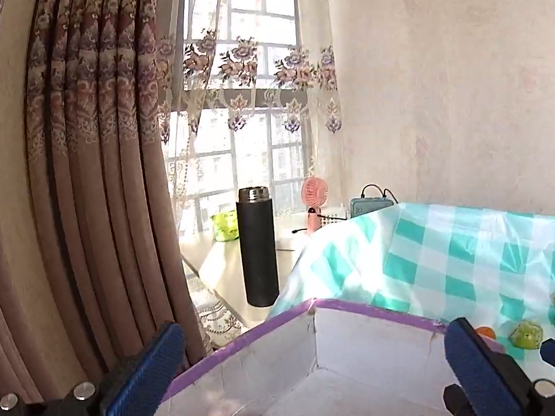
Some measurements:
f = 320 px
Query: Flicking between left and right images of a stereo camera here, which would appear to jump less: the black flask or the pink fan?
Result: the pink fan
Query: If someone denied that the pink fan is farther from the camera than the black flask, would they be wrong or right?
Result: wrong
